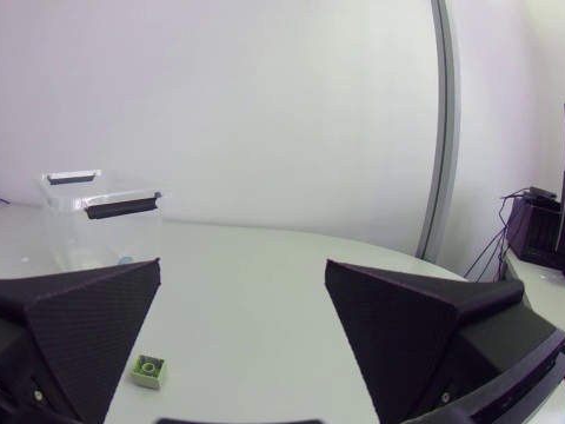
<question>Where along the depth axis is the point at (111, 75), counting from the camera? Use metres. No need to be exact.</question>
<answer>roughly 0.63 metres</answer>
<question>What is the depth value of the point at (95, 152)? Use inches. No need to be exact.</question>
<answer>roughly 27 inches</answer>
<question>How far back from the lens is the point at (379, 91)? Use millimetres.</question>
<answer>roughly 788 millimetres</answer>
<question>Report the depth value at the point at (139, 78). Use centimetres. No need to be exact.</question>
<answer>roughly 65 centimetres</answer>
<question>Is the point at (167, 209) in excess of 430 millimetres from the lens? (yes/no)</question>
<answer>yes</answer>
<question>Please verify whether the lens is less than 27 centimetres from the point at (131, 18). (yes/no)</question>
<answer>no</answer>
